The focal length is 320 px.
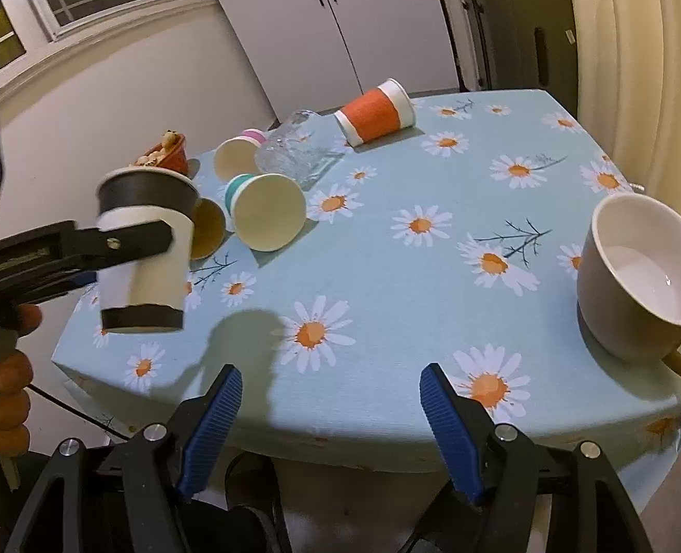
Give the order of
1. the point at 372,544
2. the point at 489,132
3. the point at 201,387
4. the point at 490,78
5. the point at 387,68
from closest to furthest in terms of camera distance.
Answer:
the point at 201,387
the point at 489,132
the point at 372,544
the point at 490,78
the point at 387,68

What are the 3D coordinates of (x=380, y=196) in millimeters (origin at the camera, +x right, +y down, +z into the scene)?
(41, -82, 318)

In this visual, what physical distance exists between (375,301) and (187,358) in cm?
17.7

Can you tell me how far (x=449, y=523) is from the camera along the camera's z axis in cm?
36.0

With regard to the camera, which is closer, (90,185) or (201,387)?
(201,387)

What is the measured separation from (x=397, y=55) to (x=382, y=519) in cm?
174.0

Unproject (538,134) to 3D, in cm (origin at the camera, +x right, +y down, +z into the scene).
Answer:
(25.1, -18.2, 31.5)

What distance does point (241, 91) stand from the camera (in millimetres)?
1366

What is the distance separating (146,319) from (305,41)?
1.63 m

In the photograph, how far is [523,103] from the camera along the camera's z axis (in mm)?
374

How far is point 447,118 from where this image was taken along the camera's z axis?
39.2 cm

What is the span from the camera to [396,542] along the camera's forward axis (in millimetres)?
408

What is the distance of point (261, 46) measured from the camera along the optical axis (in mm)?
1288

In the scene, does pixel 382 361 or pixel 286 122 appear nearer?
pixel 382 361

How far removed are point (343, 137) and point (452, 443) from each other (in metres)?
0.44

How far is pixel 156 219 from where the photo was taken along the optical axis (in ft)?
0.51

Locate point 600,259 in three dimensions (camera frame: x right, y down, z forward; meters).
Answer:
(0.136, -0.011, 0.125)

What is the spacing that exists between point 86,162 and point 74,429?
0.74 m

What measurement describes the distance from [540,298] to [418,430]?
12.5cm

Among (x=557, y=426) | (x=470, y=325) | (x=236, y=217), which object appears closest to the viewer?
(x=557, y=426)

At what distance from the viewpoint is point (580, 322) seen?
171mm

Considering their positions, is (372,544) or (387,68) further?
(387,68)

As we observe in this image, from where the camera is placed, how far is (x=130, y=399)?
28.3 cm
